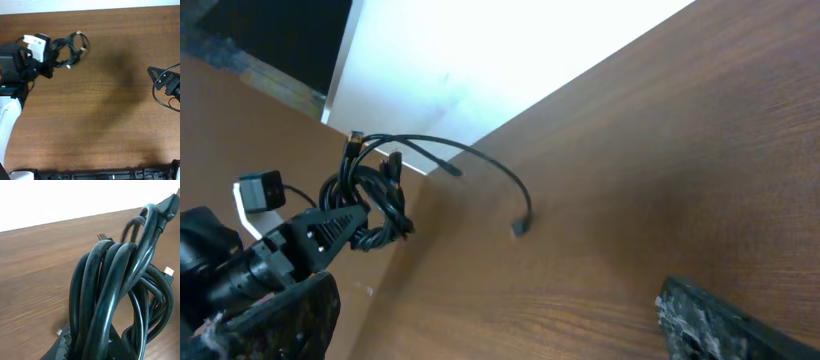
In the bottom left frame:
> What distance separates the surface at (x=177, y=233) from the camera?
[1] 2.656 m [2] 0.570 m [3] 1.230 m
[2] 0.570 m
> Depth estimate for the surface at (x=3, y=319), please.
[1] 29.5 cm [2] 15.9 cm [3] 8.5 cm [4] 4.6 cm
[1] 29.5 cm
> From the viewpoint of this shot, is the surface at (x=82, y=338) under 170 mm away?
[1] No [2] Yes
[2] Yes
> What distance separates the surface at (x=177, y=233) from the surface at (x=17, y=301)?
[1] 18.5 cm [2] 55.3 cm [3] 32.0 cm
[2] 55.3 cm
